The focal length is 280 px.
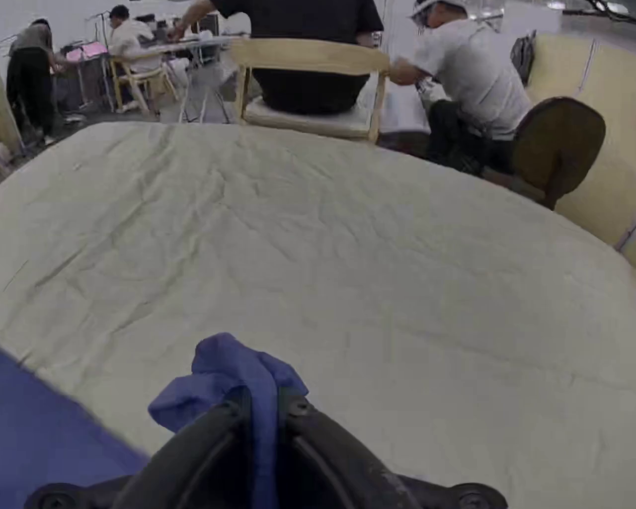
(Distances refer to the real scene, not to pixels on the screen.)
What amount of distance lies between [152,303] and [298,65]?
0.723 meters

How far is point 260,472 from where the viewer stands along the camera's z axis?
75 mm

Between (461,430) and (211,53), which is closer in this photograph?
(461,430)

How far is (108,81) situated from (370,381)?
362.7 cm

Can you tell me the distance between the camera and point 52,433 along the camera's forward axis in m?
0.144

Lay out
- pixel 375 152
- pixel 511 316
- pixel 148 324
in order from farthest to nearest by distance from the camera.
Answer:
pixel 375 152, pixel 511 316, pixel 148 324

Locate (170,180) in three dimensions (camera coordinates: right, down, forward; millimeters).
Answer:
(-267, -142, 459)

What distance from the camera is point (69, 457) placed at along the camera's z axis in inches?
5.38

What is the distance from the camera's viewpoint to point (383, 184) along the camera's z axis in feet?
1.723

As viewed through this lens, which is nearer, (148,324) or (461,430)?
(461,430)

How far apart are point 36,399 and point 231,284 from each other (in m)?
0.264

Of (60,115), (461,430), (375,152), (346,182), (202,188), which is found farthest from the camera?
(60,115)

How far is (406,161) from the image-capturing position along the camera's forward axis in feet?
2.058

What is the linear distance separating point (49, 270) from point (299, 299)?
0.362 m

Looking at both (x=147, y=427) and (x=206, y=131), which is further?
(x=206, y=131)

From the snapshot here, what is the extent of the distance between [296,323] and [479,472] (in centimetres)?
24.7

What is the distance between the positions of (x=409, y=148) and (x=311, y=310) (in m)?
1.560

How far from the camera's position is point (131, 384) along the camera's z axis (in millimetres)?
207

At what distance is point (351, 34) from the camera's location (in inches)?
27.25

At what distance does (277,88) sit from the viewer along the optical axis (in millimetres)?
818

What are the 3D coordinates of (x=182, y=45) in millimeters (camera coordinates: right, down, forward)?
(-572, -982, 964)

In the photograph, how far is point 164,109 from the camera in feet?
7.840

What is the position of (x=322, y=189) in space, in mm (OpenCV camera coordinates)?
(10, -112, 481)
